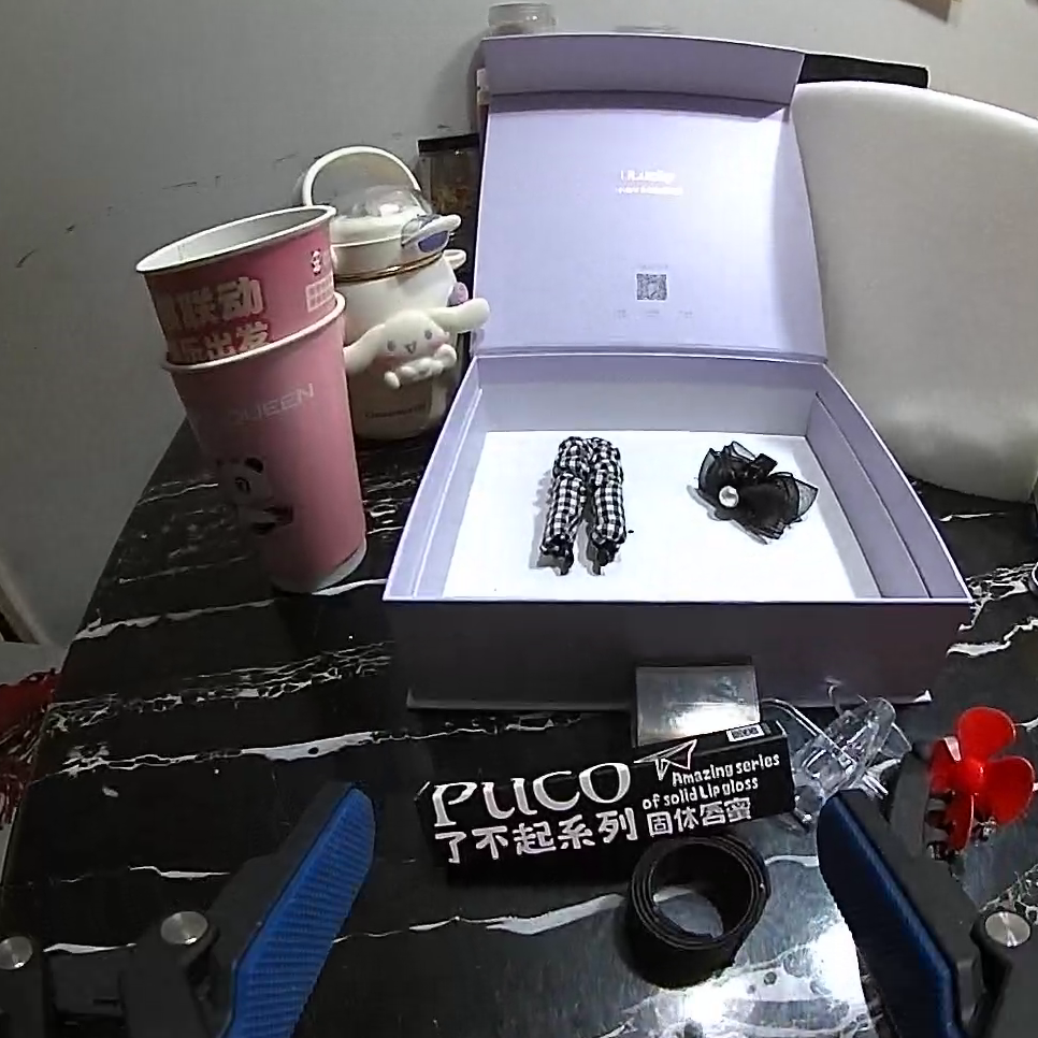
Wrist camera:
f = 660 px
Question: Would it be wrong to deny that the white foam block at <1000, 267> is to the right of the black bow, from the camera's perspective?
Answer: yes

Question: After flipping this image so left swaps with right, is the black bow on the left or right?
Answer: left

